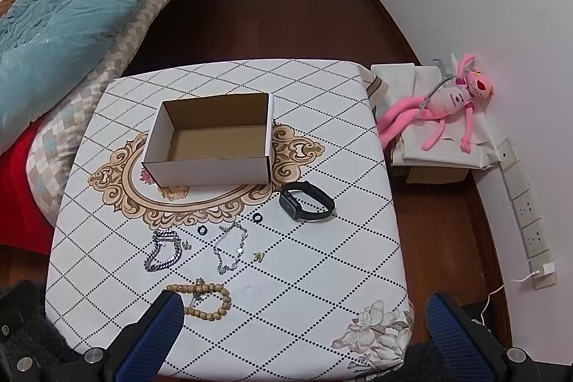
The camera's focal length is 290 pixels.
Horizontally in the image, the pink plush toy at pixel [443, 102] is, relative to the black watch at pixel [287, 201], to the right.
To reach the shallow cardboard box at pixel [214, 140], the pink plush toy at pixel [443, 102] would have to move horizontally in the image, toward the left.
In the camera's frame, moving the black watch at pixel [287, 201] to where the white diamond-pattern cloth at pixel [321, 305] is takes 4 cm to the right, 13 cm down and 2 cm back.
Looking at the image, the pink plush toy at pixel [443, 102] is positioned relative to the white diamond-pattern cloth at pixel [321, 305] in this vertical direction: up.
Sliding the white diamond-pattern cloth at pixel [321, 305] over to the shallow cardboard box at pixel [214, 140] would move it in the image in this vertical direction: up.
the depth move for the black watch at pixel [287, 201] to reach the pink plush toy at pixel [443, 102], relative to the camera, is farther
